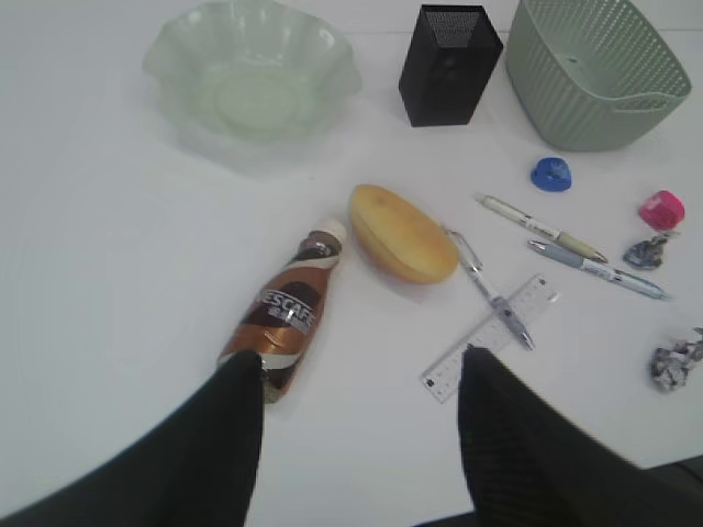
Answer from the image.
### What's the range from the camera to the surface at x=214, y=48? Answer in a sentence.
The distance from the camera to the surface at x=214, y=48 is 23.9 inches.

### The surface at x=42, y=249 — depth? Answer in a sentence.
The surface at x=42, y=249 has a depth from the camera of 18.5 inches.

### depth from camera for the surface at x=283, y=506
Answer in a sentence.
From where the picture was taken, the surface at x=283, y=506 is about 15.4 inches away.

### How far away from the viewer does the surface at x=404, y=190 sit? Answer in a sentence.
Measured from the camera, the surface at x=404, y=190 is 22.3 inches away.

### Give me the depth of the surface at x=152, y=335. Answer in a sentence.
The estimated depth of the surface at x=152, y=335 from the camera is 17.4 inches.

